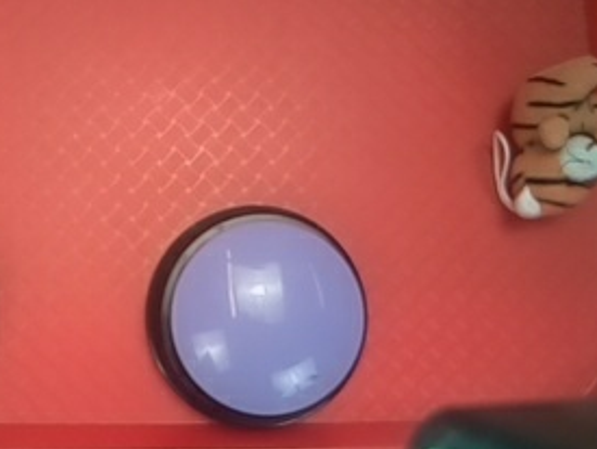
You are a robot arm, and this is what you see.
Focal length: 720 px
Q1. Work out whether the purple button @ (259, 315) or the point at (428, 79) is the more distant one.
A1. point at (428, 79)

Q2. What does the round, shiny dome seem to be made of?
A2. Smooth, glossy plastic

Q3. Tell me the distance from the camera to the toy tiger @ (561, 137). In inches, please. Just the number.
A3. 11.5

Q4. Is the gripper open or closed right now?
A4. Can't tell from this view

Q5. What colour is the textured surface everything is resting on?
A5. The textured surface is red.

Q6. At what distance from the camera does the point at (103, 204) appear? In inches, please. Just the number.
A6. 11.1

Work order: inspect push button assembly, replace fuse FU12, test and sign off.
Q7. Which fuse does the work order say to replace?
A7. The work order says to replace fuse FU12.

